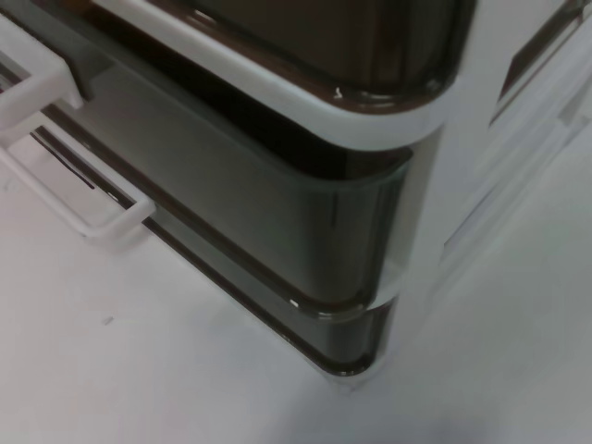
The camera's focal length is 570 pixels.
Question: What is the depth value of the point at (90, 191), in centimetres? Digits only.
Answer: 33.9

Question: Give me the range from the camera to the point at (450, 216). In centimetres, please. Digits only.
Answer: 20.3

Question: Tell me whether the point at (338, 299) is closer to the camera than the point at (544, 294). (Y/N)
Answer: Y.

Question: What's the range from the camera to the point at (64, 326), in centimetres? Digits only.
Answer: 30.3

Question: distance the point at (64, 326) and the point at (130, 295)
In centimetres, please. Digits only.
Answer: 3.7

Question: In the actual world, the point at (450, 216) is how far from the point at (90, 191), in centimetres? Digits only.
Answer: 21.9

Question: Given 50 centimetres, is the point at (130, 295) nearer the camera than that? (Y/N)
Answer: Y.

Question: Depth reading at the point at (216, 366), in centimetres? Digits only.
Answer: 29.3

